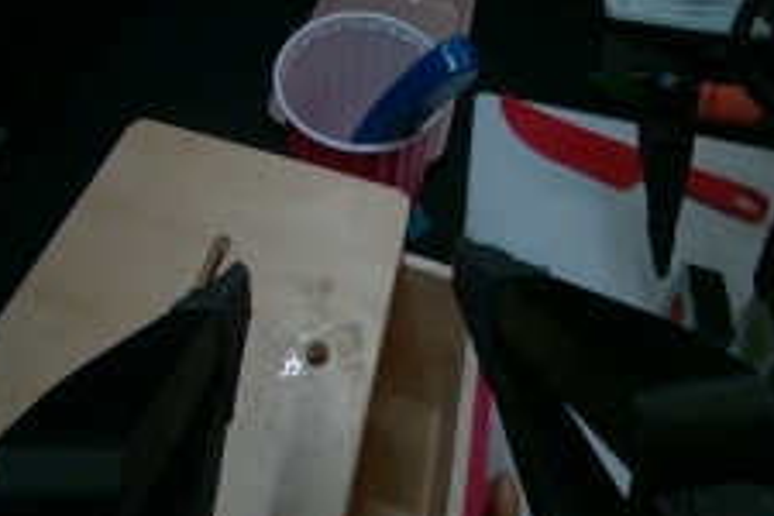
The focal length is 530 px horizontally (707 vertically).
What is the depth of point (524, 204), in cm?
34.5
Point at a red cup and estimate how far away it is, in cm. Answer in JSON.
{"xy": [359, 87], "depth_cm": 31.3}
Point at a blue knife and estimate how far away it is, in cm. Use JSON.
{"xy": [424, 77], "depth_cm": 21.1}
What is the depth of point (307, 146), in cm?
24.5
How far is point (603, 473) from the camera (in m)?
0.11
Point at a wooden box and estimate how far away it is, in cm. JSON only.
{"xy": [273, 294], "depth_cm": 19.2}
